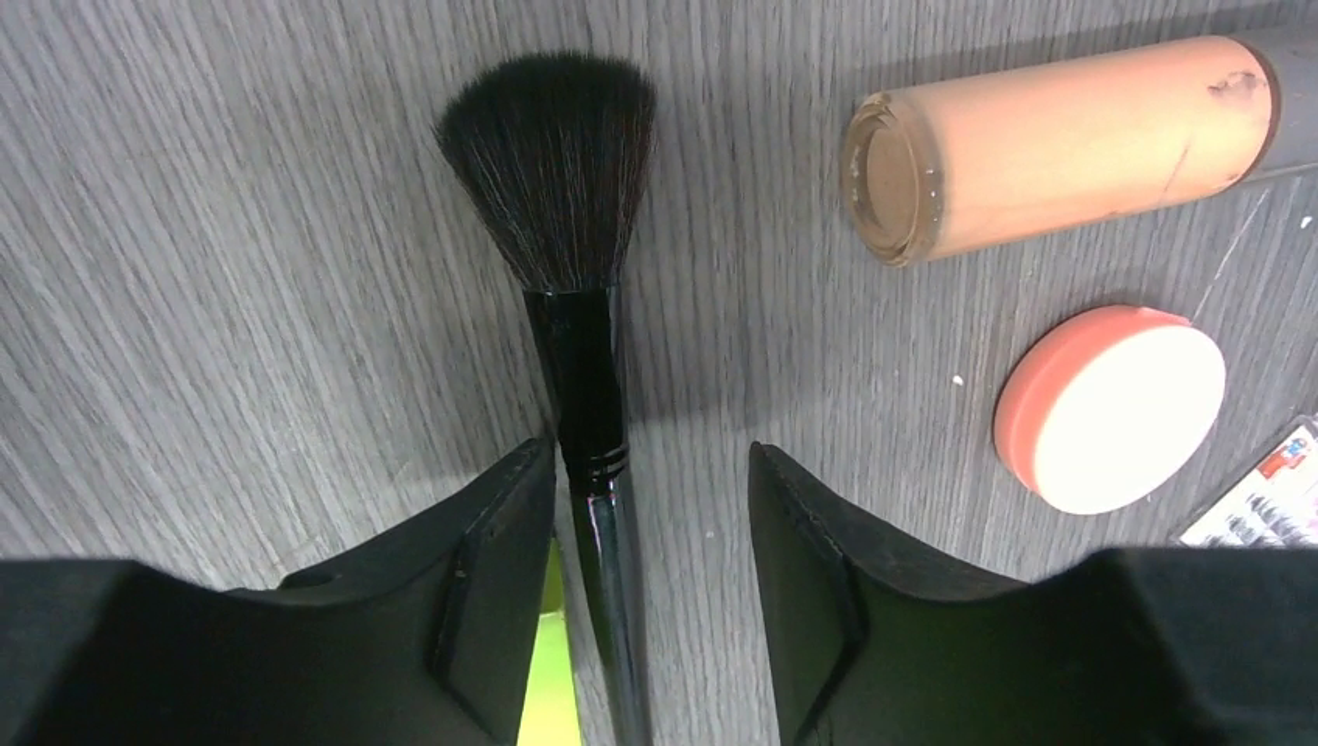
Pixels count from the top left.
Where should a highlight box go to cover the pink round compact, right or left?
Right
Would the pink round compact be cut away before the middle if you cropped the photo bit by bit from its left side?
No
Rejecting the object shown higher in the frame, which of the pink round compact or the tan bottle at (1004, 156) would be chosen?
The pink round compact
